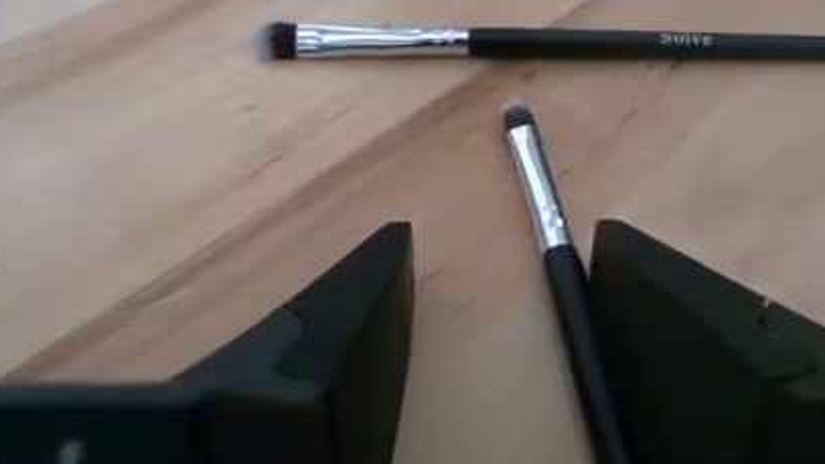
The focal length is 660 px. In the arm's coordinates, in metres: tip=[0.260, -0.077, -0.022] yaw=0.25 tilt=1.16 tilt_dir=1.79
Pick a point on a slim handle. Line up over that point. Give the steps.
Slim handle: at (568, 282)
Where the gripper would land: (510, 258)
Gap right in the image ~ 0.007 m
Gap up in the image ~ -0.009 m
Image right, in the arm's axes = (cos(yaw), sin(yaw)) = (cos(0.25), sin(0.25)) = (0.969, 0.247)
Image up, in the arm's axes = (-sin(yaw), cos(yaw)) = (-0.247, 0.969)
Move = gap right * image right + gap up * image up = 0.007 * (0.969, 0.247) + (-0.009) * (-0.247, 0.969) = (0.009, -0.007) m
Goal = tip + move = (0.260, -0.077) + (0.009, -0.007) = (0.269, -0.084) m
Distance to move = sqrt(0.009**2 + (-0.007)**2) = 0.011 m
Lined up before moving (within 0.02 m)? 0.011 < 0.02, so yes
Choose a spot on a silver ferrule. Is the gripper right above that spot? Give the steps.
Silver ferrule: at (325, 39)
Where the gripper would land: (510, 258)
Gap right in the image ~ -0.036 m
Gap up in the image ~ 0.047 m
Image right, in the arm's axes = (cos(yaw), sin(yaw)) = (cos(0.25), sin(0.25)) = (0.969, 0.247)
Image up, in the arm's axes = (-sin(yaw), cos(yaw)) = (-0.247, 0.969)
Move = gap right * image right + gap up * image up = -0.036 * (0.969, 0.247) + 0.047 * (-0.247, 0.969) = (-0.046, 0.037) m
Goal = tip + move = (0.260, -0.077) + (-0.046, 0.037) = (0.214, -0.040) m
Distance to move = sqrt((-0.046)**2 + 0.037**2) = 0.059 m
Lined up (within 0.02 m)? 0.059 >= 0.02, so no
